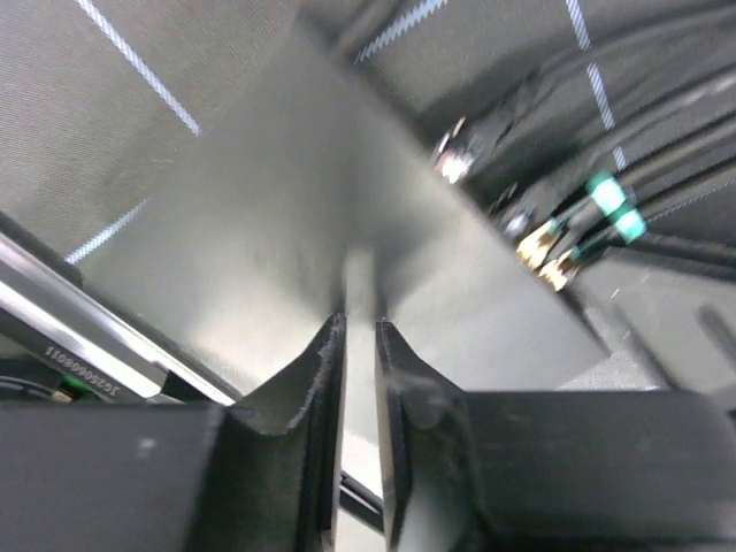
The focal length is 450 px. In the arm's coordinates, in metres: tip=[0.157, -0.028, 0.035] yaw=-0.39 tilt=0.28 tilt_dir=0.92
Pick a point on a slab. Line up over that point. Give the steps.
Slab: at (323, 230)
Going straight down, the gripper lands at: (356, 309)
Error right in the picture ≈ -0.010 m
Error up in the picture ≈ 0.030 m
Picture right, in the arm's axes = (cos(yaw), sin(yaw)) = (cos(-0.39), sin(-0.39)) = (0.925, -0.380)
Picture up, in the arm's axes = (-sin(yaw), cos(yaw)) = (0.380, 0.925)
Move = error right × picture right + error up × picture up = -0.010 × (0.925, -0.380) + 0.030 × (0.380, 0.925) = (0.002, 0.032) m
Goal = tip + move = (0.157, -0.028) + (0.002, 0.032) = (0.159, 0.004) m
Distance to move = √(0.002² + 0.032²) = 0.032 m
Already lined up (within 0.02 m)? 0.032 ≥ 0.02, so no
